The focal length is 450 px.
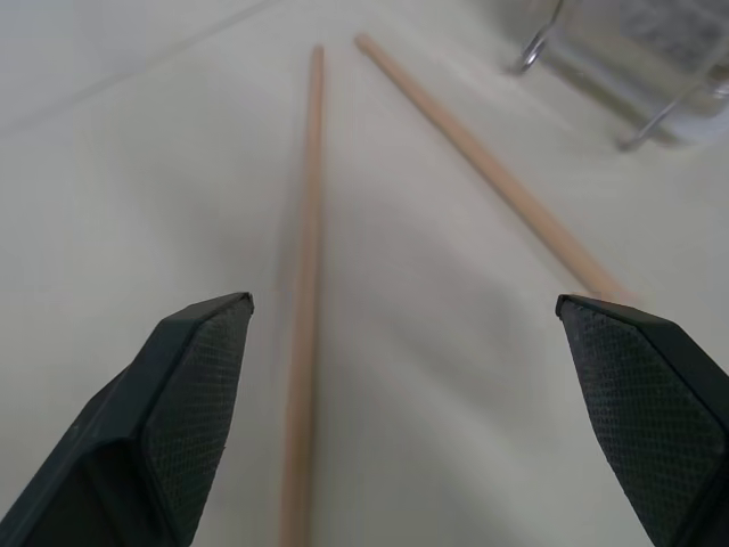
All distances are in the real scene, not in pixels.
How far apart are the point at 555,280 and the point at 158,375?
0.372ft

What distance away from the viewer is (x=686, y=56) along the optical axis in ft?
0.47

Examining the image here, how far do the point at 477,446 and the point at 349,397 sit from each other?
35mm

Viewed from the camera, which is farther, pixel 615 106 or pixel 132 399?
pixel 615 106

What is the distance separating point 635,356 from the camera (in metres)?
0.07

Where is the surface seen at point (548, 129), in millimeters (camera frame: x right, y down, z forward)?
(66, -52, 162)

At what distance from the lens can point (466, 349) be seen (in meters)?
0.12

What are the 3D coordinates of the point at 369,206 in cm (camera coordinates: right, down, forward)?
(0.1, -2.2, 14.9)

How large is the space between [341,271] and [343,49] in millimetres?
100

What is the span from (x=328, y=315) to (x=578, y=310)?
0.217 ft

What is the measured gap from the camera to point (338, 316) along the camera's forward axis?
13.1 cm

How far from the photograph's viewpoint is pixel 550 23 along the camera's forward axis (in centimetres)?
16.8

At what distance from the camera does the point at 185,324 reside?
74mm

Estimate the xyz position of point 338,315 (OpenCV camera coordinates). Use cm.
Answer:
(-0.8, 1.2, 13.1)

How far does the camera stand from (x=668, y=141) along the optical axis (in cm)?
15.9

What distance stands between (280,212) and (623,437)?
0.11m

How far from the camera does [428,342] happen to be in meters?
0.13

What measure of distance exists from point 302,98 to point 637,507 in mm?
158

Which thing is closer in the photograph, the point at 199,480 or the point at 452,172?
the point at 199,480

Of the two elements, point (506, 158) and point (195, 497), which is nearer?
point (195, 497)

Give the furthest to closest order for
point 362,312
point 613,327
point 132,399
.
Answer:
point 362,312 > point 613,327 > point 132,399

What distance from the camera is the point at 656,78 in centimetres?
15.4

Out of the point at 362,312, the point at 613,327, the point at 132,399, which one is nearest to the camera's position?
the point at 132,399
